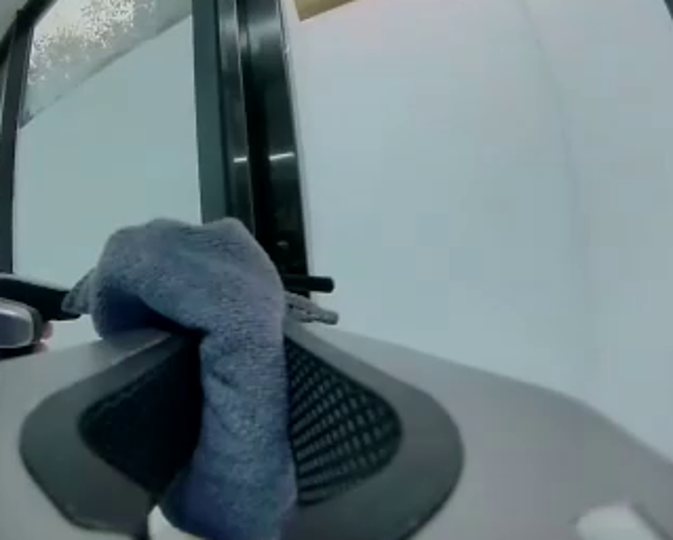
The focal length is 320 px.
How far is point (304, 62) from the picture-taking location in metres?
0.491

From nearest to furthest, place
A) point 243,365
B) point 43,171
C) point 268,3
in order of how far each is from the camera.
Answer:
point 243,365 → point 268,3 → point 43,171

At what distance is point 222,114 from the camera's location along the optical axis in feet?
1.655

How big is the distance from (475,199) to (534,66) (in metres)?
0.220

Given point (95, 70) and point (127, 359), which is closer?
point (127, 359)

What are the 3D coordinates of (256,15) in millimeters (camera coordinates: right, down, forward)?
(-136, -494, 478)

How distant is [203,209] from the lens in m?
0.548

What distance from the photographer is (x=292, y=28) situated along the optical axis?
1.569 feet

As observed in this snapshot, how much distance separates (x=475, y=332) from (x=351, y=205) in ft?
0.909

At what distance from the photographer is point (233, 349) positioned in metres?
0.092

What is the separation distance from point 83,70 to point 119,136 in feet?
1.395

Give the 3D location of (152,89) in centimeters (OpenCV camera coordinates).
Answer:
(-47.5, -46.2, 64.5)

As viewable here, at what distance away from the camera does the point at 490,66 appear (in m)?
0.415

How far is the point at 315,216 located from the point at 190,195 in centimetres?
32.4

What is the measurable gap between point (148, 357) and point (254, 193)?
0.496 m

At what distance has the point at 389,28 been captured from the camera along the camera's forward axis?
43.7 cm

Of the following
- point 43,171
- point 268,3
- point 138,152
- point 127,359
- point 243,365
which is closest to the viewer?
point 127,359

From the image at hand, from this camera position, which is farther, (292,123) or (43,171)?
(43,171)

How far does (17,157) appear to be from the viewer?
3.440 ft

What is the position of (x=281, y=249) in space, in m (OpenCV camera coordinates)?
(-0.096, -0.034, 0.566)

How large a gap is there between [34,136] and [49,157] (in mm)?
255

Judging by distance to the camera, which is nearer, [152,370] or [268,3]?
[152,370]

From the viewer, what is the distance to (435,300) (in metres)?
0.519
